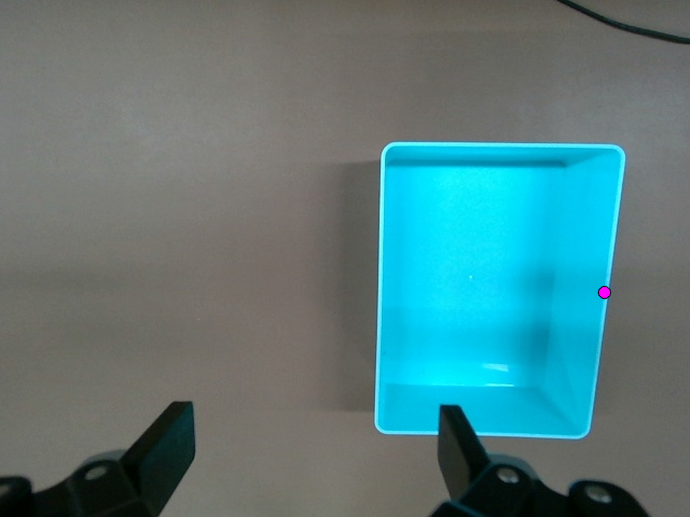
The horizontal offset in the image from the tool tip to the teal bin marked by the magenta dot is 25.7 cm right.
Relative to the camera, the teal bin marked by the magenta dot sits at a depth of 39.3 cm.
